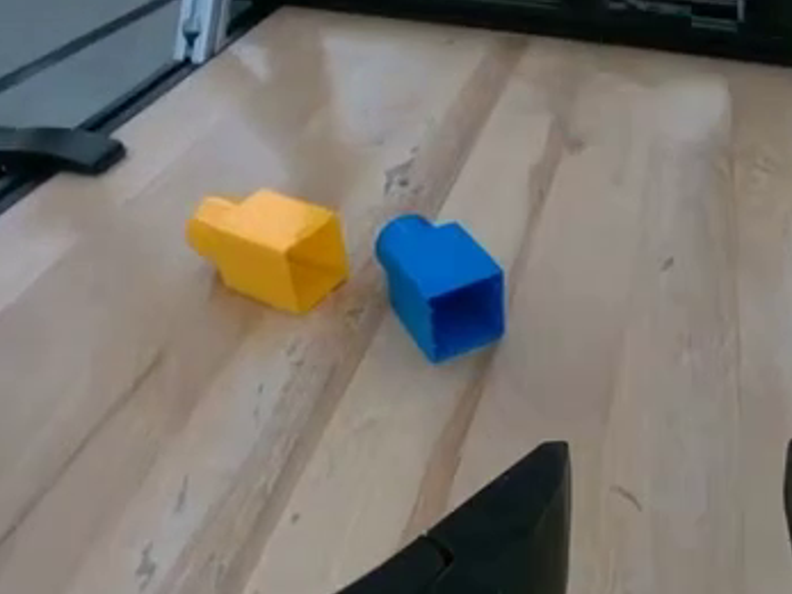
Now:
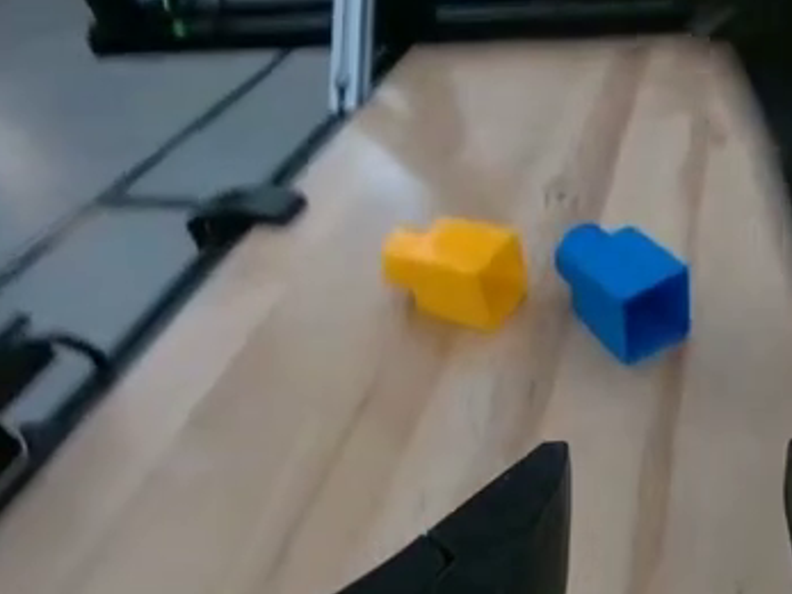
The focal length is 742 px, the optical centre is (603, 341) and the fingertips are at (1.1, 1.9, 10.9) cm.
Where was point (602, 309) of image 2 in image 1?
[413, 303]
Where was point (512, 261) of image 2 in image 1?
[329, 244]
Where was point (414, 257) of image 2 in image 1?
[221, 227]
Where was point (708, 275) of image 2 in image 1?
[534, 280]
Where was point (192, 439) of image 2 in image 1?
out of view
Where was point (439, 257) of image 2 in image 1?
[247, 230]
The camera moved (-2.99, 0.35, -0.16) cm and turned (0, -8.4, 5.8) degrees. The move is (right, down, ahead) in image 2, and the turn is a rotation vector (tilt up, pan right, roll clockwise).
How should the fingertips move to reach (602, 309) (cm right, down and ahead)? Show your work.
Match in image 1: (413, 303)
Lens distortion: small
Corrected for the turn = (413, 303) rotated by (0, 8.4, -5.8) degrees = (523, 317)
Shift in x = 523 − 602 = -79 px
Pixels from centre = 523 − 603 = -80 px
Depth = (focal length × move right − pixels from centre × move ahead) / shift = (742 × (-2.99) − (-80) × (-0.16)) / (-79) = (-2218.58 − 12.8) / (-79) = -2231.38 / (-79) = 28.2 cm
Right of the camera = (x − centre x) × depth / focal length = (602 − 603) × 28.2 / 742 = 0.0 cm
Down from the camera = (y − centre y) × depth / focal length = (309 − 341) × 28.2 / 742 = -1.2 cm
From the fingertips = (right, down, depth) − fingertips = (0.0, -1.2, 28.2) − (1.1, 1.9, 10.9) = (-1.1, -3.1, 17.3) cm
Between the fingers? no
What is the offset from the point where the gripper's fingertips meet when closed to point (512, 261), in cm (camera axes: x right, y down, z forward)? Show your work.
Match in image 1: (329, 244)
Lens distortion: small
Corrected for the turn = (329, 244) rotated by (0, 8.4, -5.8) degrees = (439, 270)
Shift in x = 439 − 512 = -73 px
Pixels from centre = 439 − 603 = -164 px
Depth = (focal length × move right − pixels from centre × move ahead) / shift = (742 × (-2.99) − (-164) × (-0.16)) / (-73) = (-2218.58 − 26.24) / (-73) = -2244.82 / (-73) = 30.8 cm
Right of the camera = (x − centre x) × depth / focal length = (512 − 603) × 30.8 / 742 = -3.8 cm
Down from the camera = (y − centre y) × depth / focal length = (261 − 341) × 30.8 / 742 = -3.3 cm
From the fingertips = (right, down, depth) − fingertips = (-3.8, -3.3, 30.8) − (1.1, 1.9, 10.9) = (-4.9, -5.2, 19.9) cm
Between the fingers? no
